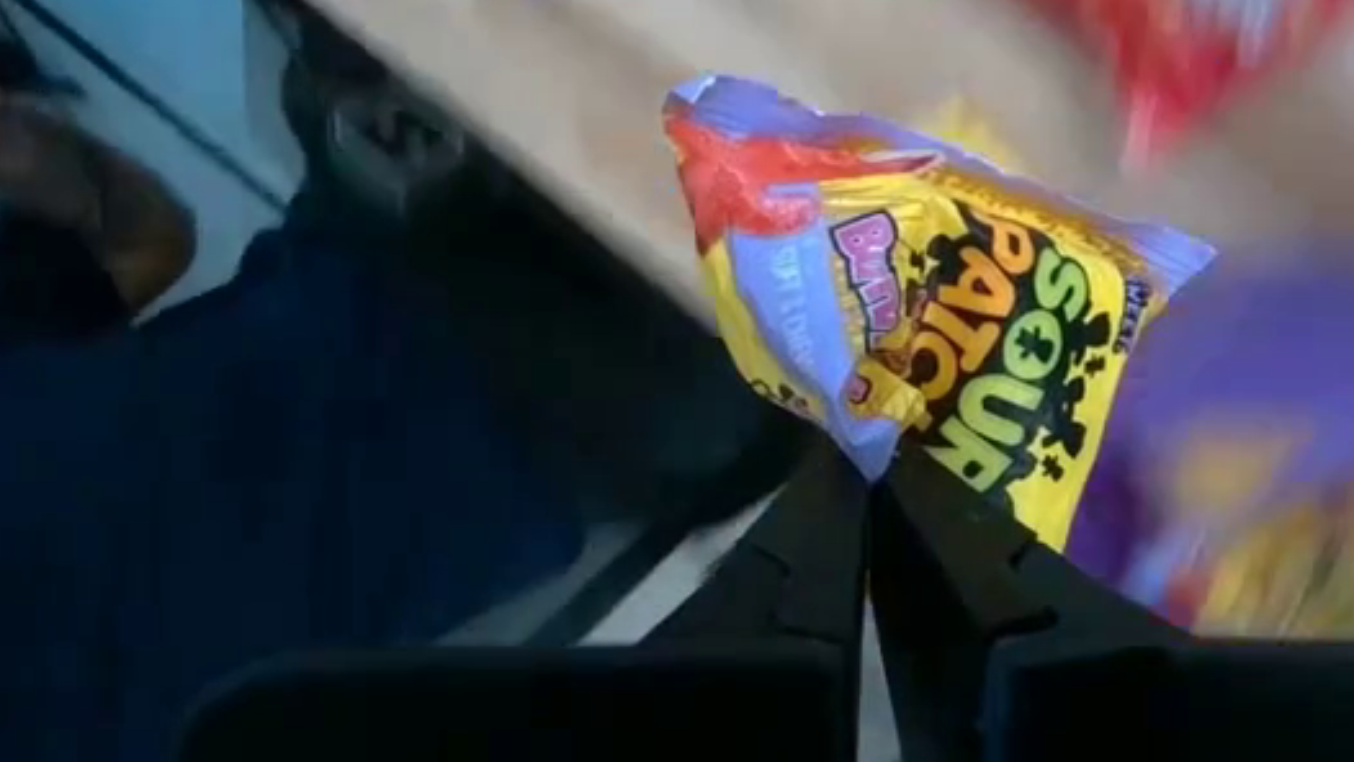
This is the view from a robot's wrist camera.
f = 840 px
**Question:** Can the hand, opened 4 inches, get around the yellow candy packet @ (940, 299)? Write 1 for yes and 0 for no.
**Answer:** 1

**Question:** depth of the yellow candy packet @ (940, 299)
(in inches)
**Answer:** 4.1 inches

